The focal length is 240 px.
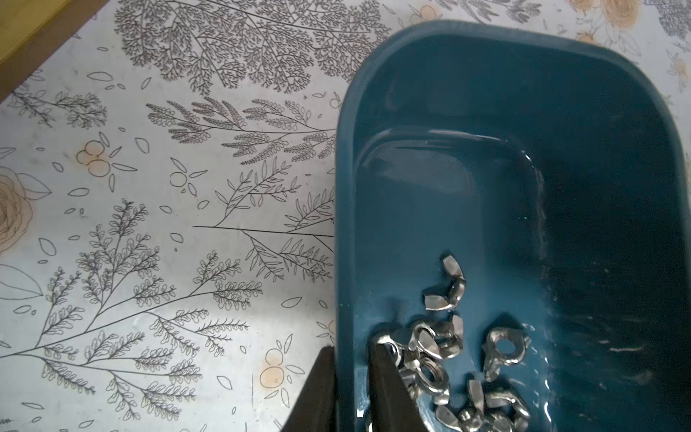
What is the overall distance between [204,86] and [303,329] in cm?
13.9

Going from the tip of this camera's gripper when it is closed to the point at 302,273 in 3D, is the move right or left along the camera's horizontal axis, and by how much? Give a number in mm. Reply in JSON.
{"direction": "left", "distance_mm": 26}

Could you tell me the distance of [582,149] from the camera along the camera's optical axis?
0.138 m

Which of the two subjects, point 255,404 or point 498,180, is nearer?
point 255,404

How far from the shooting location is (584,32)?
7.43 inches

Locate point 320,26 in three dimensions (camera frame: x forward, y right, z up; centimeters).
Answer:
(14.9, -1.7, 11.0)

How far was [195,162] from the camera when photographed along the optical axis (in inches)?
5.18

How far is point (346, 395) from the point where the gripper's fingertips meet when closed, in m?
0.021

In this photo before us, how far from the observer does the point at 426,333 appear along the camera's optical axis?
14.5 centimetres

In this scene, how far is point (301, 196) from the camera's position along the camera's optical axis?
0.464ft

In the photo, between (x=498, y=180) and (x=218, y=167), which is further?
(x=498, y=180)

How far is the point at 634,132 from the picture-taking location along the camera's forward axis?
4.60 inches

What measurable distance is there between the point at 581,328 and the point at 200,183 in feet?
0.788

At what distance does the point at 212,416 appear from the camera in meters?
0.126

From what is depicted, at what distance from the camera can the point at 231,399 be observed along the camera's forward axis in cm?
12.8

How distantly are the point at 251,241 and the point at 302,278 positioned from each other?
34mm

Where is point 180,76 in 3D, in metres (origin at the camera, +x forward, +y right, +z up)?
(0.133, -0.092, 0.072)

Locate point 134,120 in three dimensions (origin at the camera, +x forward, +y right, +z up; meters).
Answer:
(0.127, -0.112, 0.047)

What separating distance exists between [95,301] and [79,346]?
2.1 centimetres

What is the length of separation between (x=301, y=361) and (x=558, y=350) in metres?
0.166

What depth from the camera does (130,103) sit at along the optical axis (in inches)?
5.01

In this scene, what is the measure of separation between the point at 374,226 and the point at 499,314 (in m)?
0.098

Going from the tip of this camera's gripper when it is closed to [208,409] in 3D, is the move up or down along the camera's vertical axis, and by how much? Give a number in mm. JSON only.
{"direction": "down", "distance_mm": 44}

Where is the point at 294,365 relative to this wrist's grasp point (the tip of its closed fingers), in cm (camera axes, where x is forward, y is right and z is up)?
(4.0, -3.0, -2.7)
